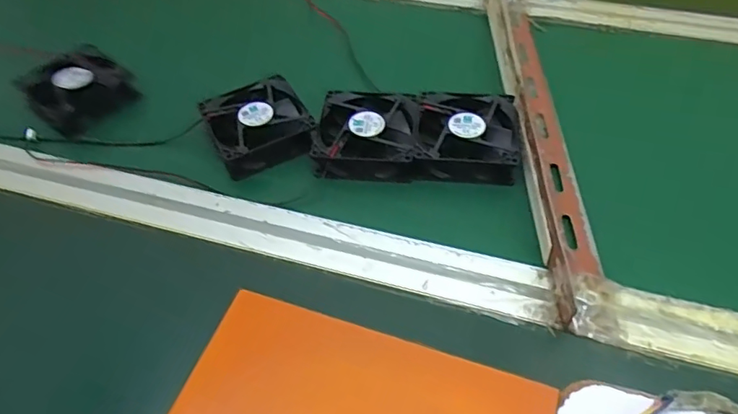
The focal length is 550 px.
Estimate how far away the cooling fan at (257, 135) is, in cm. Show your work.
Opposite edges: (214, 147), (307, 109)
Real size ≈ 8.4 cm
Size in pixels = √((307 - 214)² + (147 - 109)²) = 100 px
Depth = focal length × real size / size in pixels = 550 × 8.4 / 100 = 46.2 cm
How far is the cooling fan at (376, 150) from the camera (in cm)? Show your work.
Opposite edges: (312, 137), (416, 137)
Real size ≈ 8.5 cm
Size in pixels = 416 - 312 = 104 px
Depth = focal length × real size / size in pixels = 550 × 8.5 / 104 = 45.0 cm
